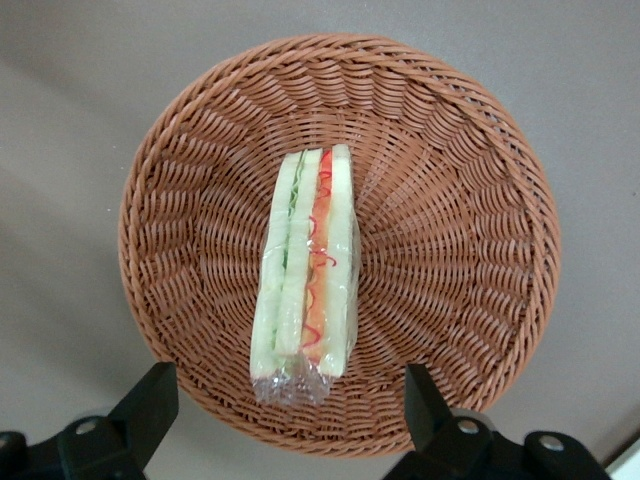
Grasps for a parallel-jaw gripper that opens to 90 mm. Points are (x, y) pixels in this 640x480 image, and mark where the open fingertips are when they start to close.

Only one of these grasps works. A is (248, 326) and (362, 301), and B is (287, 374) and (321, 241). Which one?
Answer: A

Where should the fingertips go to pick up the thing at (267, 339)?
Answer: [[232, 311], [378, 311]]

